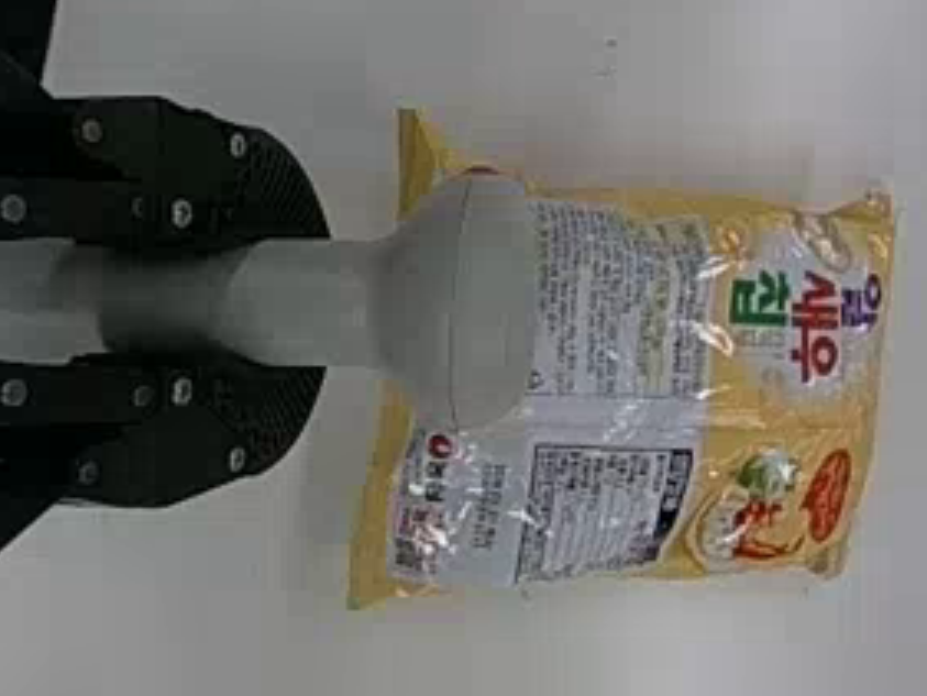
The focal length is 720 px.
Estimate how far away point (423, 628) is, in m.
0.314
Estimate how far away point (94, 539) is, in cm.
26.9
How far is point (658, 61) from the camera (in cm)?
33.3
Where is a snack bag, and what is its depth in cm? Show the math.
Position in the image: (671, 466)
Endpoints: (618, 571), (626, 192)
Size in the image = sqrt((626 - 618)^2 + (571 - 192)^2) = 379 px
Real size: about 15.1 cm
Depth = focal length * real size / size in the image = 720 * 15.1 / 379 = 28.7 cm
